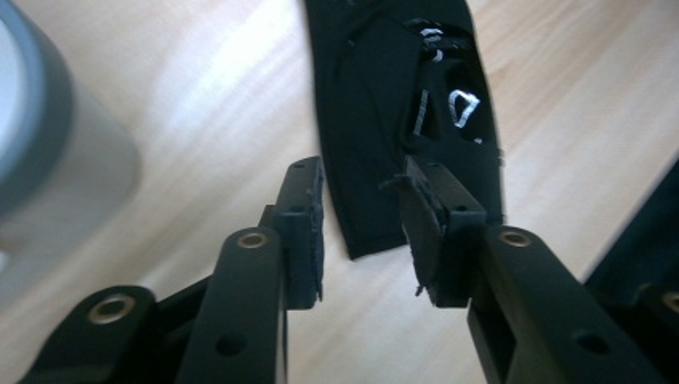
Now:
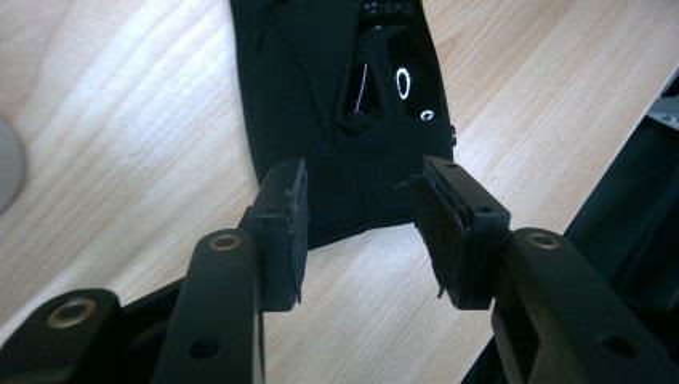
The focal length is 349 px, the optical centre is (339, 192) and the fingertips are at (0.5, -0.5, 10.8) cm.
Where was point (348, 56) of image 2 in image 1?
[409, 84]
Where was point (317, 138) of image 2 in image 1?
[383, 155]
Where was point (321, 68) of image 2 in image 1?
[387, 94]
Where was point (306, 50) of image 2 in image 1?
[375, 78]
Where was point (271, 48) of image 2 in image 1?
[346, 77]
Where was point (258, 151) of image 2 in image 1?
[332, 166]
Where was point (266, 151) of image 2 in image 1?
[338, 166]
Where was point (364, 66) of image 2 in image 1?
[423, 93]
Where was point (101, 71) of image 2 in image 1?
[200, 93]
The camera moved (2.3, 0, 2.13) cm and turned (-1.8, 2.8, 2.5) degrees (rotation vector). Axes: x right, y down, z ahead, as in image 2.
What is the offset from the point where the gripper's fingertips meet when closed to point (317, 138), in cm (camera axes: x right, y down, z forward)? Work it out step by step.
Match in image 1: (383, 155)
Lens distortion: small
Corrected for the turn = (383, 155) rotated by (1.8, -2.8, -2.5) degrees = (364, 143)
Shift in x = 364 - 317 = 47 px
Pixels from centre = 364 - 339 = 25 px
Depth = (focal length * move right - pixels from centre * move ahead) / shift = (349 * 2.3 - 25 * 2.13) / 47 = (802.7 - 53.25) / 47 = 749.45 / 47 = 15.9 cm
Right of the camera = (x - centre x) * depth / focal length = (317 - 339) * 15.9 / 349 = -1.0 cm
Down from the camera = (y - centre y) * depth / focal length = (138 - 192) * 15.9 / 349 = -2.5 cm
From the fingertips = (right, down, depth) - fingertips = (-1.0, -2.5, 15.9) - (0.5, -0.5, 10.8) = (-1.5, -2.0, 5.1) cm
Is that point where the fingertips would close? no
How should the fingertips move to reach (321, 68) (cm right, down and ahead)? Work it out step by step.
Match in image 1: (387, 94)
Lens distortion: small
Corrected for the turn = (387, 94) rotated by (1.8, -2.8, -2.5) degrees = (366, 81)
Shift in x = 366 - 321 = 45 px
Pixels from centre = 366 - 339 = 27 px
Depth = (focal length * move right - pixels from centre * move ahead) / shift = (349 * 2.3 - 27 * 2.13) / 45 = (802.7 - 57.51) / 45 = 745.19 / 45 = 16.6 cm
Right of the camera = (x - centre x) * depth / focal length = (321 - 339) * 16.6 / 349 = -0.9 cm
Down from the camera = (y - centre y) * depth / focal length = (68 - 192) * 16.6 / 349 = -5.9 cm
From the fingertips = (right, down, depth) - fingertips = (-0.9, -5.9, 16.6) - (0.5, -0.5, 10.8) = (-1.4, -5.4, 5.8) cm
Is that point where the fingertips would close? no
